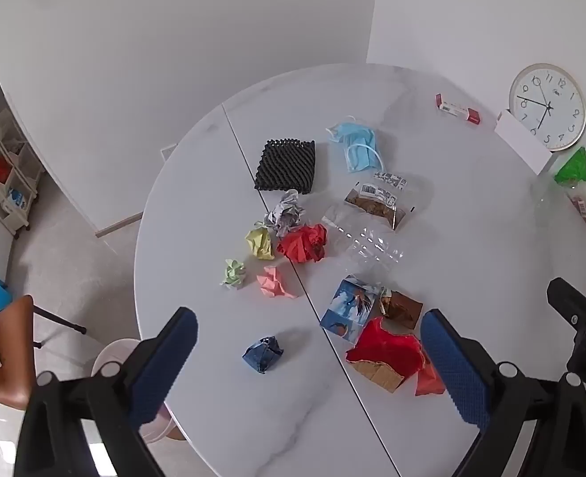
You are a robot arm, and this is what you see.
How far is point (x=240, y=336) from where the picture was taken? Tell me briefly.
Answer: Roughly 33.8 centimeters from the viewpoint.
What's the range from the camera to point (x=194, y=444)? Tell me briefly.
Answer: Approximately 25.5 centimeters.
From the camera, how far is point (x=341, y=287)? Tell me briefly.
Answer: 34.1 centimeters or so.
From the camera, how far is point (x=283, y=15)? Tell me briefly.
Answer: Depth: 84.6 centimeters.
